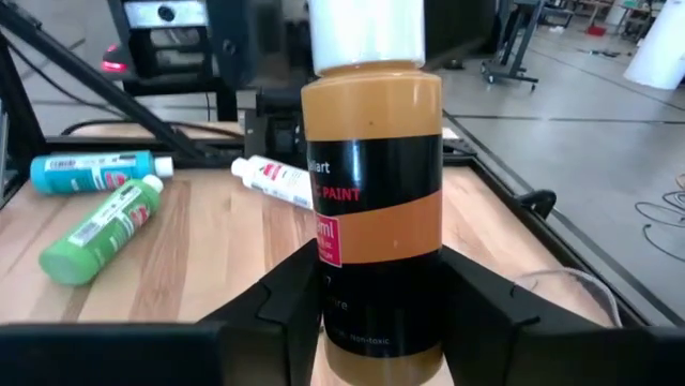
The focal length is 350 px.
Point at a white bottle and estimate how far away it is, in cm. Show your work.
Position in the image: (270, 176)
Opposite edges: (268, 194), (280, 163)
Size in pixels = √((280 - 268)² + (194 - 163)²) = 33 px
Actual size ≈ 4.8 cm
Distance = focal length · actual size / size in pixels = 350 · 4.8 / 33 = 50.9 cm
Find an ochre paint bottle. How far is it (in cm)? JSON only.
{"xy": [371, 103], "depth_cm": 7.4}
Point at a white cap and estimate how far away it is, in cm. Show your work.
Position in the image: (367, 31)
Opposite edges: (311, 37), (422, 33)
Size in pixels = √((422 - 311)² + (37 - 33)²) = 111 px
Actual size ≈ 2.5 cm
Distance = focal length · actual size / size in pixels = 350 · 2.5 / 111 = 7.9 cm
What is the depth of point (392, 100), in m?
0.07
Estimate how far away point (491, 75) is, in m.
4.46
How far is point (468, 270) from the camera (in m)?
0.08
